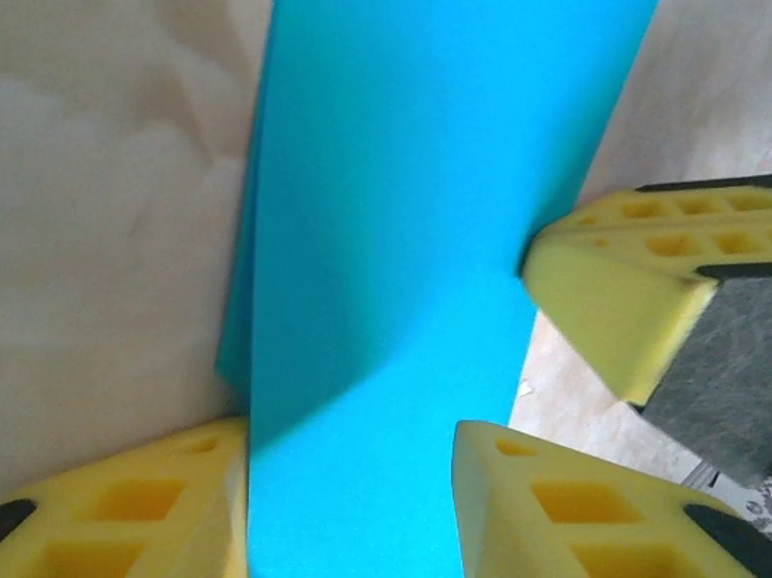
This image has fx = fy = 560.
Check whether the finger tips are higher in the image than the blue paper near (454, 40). no
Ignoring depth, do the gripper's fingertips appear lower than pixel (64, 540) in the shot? no
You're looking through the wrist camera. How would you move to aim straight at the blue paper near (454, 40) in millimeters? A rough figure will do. right: 16 and up: 62
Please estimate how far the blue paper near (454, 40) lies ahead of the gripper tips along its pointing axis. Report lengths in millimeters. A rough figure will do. 30
